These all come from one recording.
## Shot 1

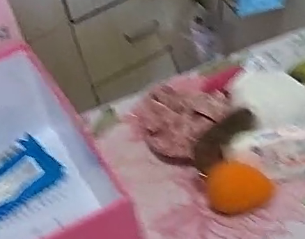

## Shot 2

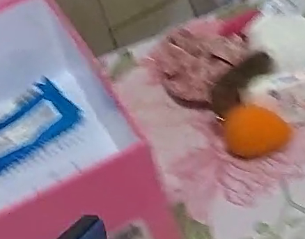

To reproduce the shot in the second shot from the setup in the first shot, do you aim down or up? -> Down.
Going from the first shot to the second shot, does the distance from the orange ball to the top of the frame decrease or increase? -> Decrease.
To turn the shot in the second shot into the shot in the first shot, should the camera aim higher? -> Yes.
